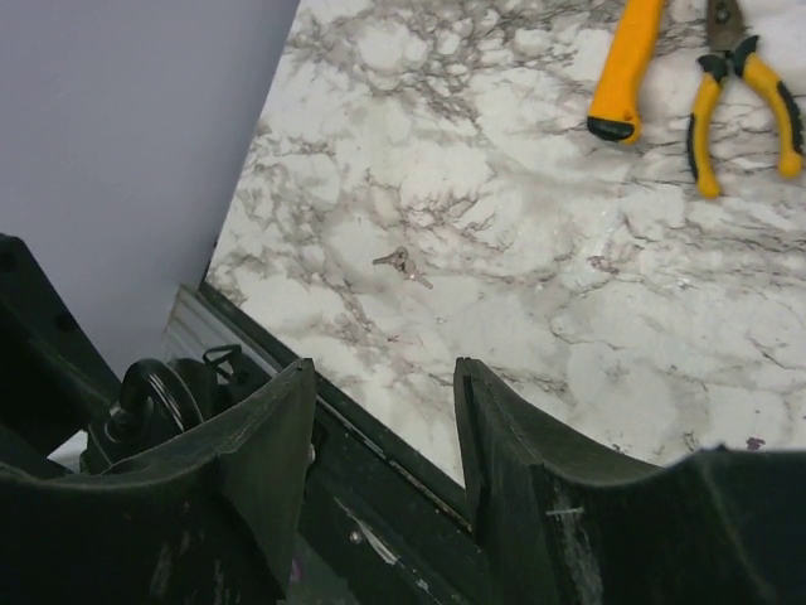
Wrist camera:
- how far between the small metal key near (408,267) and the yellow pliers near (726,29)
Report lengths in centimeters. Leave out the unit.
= 29.4
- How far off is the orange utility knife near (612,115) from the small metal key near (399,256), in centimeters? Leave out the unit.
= 22.0
